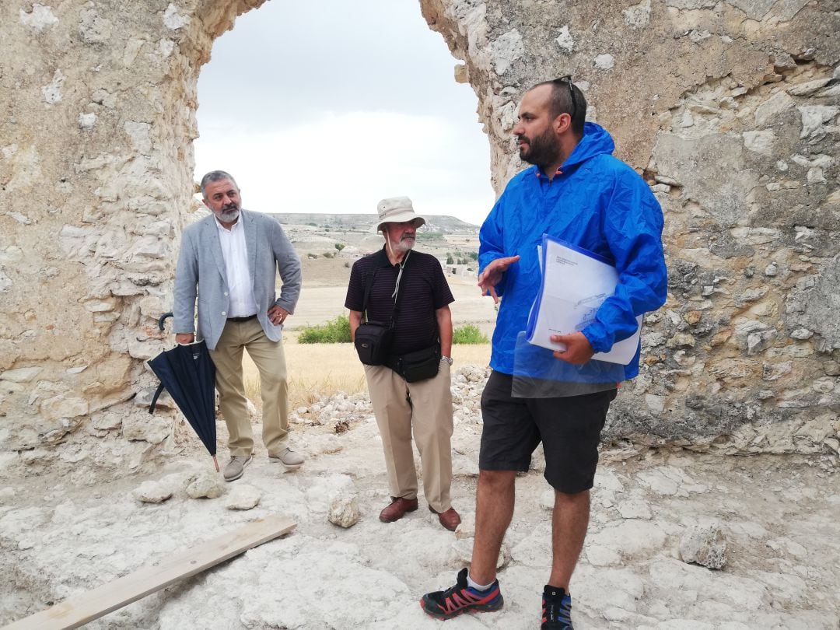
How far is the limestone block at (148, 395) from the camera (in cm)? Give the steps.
Endpoints: (133, 400), (175, 404)
Physical size ~ 27.0 cm
Size in pixels = sqrt((175 - 133)**2 + (404 - 400)**2) = 42 px
Focal length ~ 600 px
Distance from the camera = focal length * physical size / size in pixels = 600 * 27.0 / 42 = 385.7 cm
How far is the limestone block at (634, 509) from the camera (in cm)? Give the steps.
Endpoints: (617, 508), (651, 510)
Physical size ~ 18.4 cm
Size in pixels = sqrt((651 - 617)**2 + (510 - 508)**2) = 34 px
Distance from the camera = focal length * physical size / size in pixels = 600 * 18.4 / 34 = 324.7 cm
